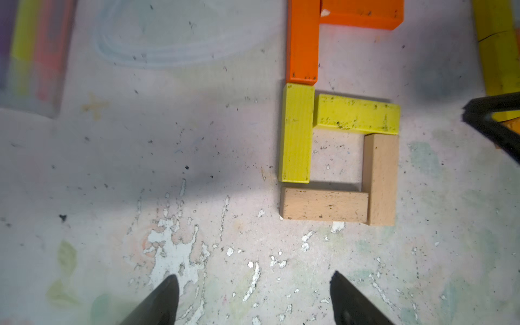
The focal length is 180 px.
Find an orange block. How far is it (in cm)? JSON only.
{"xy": [300, 44], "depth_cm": 17.4}
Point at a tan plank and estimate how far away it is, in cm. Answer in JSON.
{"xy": [304, 203], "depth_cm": 17.8}
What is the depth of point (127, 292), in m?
0.175
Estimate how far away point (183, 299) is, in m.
0.181
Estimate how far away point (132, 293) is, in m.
0.175
